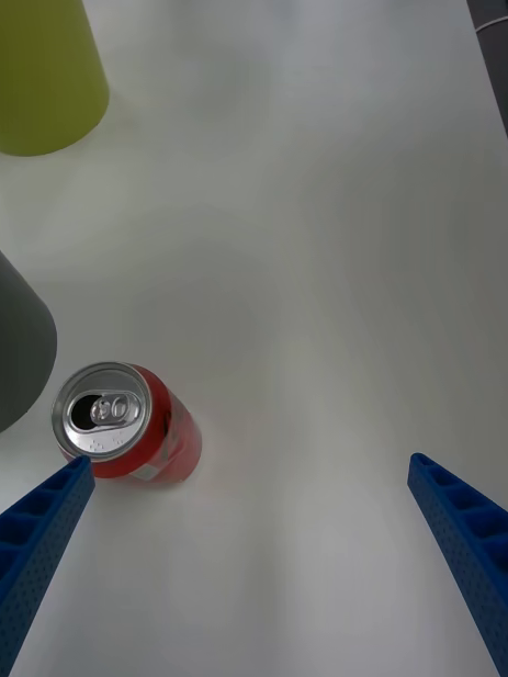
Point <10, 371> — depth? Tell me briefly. The depth is 319 mm.
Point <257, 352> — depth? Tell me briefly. The depth is 367 mm.
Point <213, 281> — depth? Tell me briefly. The depth is 398 mm.
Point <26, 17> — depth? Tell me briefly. The depth is 363 mm.
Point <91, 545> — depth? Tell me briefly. The depth is 314 mm.
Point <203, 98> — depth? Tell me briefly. The depth is 496 mm.
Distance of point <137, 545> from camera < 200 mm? no
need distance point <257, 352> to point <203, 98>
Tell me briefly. That's roughly 321 mm.
